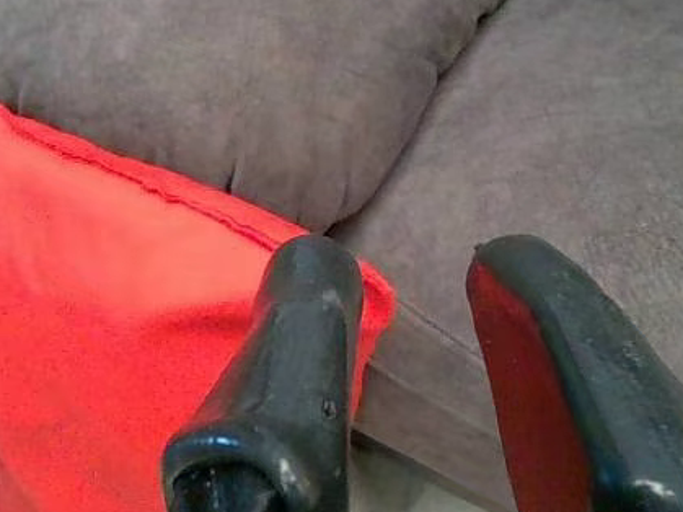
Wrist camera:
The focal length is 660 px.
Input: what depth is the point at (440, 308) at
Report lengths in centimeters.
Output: 33.4 cm
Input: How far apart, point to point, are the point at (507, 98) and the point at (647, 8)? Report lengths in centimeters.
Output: 10.4 cm
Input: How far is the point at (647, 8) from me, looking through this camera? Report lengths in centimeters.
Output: 38.3 cm
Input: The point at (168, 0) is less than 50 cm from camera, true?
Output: yes
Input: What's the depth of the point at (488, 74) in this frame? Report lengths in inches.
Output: 15.1 in
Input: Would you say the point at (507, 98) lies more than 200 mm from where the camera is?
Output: yes
